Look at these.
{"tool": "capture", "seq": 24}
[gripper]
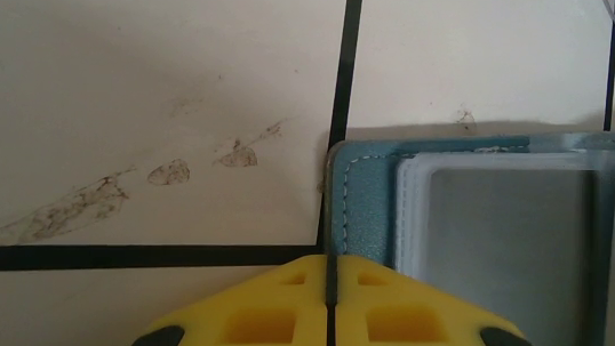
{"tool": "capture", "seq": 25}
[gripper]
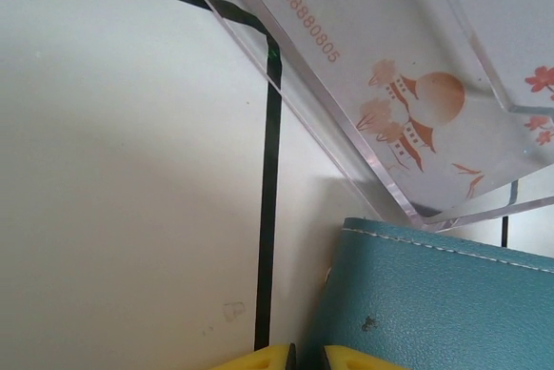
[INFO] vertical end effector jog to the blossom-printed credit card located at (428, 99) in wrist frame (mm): up 60
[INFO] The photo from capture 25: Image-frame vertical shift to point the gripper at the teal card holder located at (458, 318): up
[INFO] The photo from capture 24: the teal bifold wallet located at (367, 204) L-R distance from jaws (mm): right 8
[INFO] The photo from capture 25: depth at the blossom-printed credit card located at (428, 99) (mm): 85
